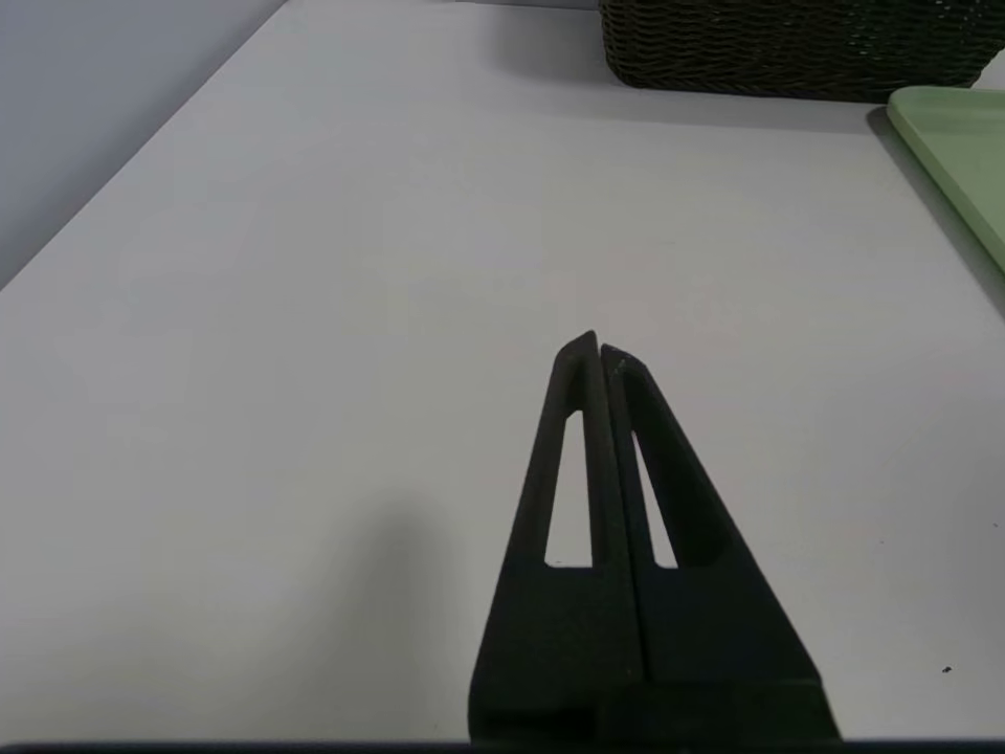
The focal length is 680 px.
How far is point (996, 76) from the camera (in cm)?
49.0
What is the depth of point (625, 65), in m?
0.43
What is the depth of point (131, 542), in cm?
19.5
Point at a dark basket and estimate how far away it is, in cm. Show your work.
Pixel: (781, 48)
Edge pixels: (605, 50), (999, 50)
Size in the image = 999 − 605 = 394 px
True size ≈ 23.7 cm
Depth = focal length × true size / size in the image = 680 × 23.7 / 394 = 40.9 cm
